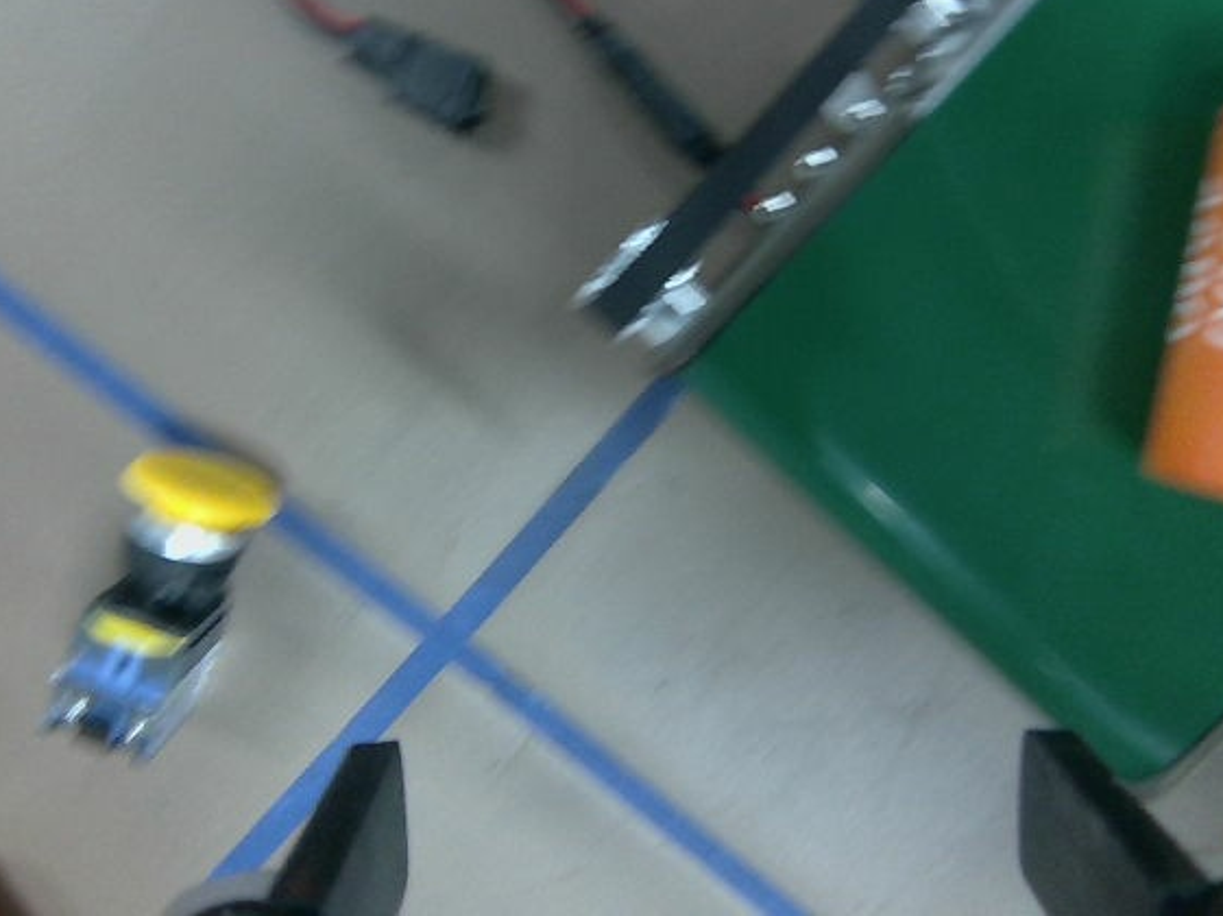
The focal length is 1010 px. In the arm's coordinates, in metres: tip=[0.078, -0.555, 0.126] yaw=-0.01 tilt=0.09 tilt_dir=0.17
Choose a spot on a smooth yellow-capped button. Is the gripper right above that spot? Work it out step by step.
Smooth yellow-capped button: pixel (214, 491)
Spot straight below the gripper: (629, 551)
Gap right in the image ≈ -0.113 m
Gap up in the image ≈ 0.024 m
Image right, in the arm's axes = (cos(yaw), sin(yaw)) = (cos(-0.01), sin(-0.01)) = (1.000, -0.010)
Image up, in the arm's axes = (-sin(yaw), cos(yaw)) = (0.010, 1.000)
Move = gap right * image right + gap up * image up = -0.113 * (1.000, -0.010) + 0.024 * (0.010, 1.000) = (-0.113, 0.025) m
New position = tip + move = (0.078, -0.555) + (-0.113, 0.025) = (-0.035, -0.530) m
Length of the move = sqrt((-0.113)^2 + 0.025^2) = 0.116 m
Lined up (within 0.02 m)? 0.116 >= 0.02, so no
